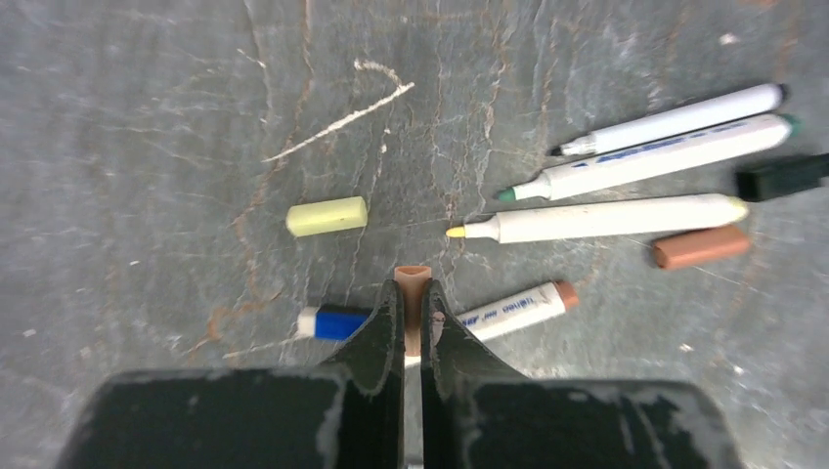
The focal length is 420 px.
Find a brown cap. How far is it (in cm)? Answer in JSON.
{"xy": [695, 248], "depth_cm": 16.2}
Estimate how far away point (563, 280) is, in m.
0.175
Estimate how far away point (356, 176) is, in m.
0.174
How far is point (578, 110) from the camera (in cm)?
16.6
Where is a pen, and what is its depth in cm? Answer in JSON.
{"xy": [752, 102], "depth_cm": 15.3}
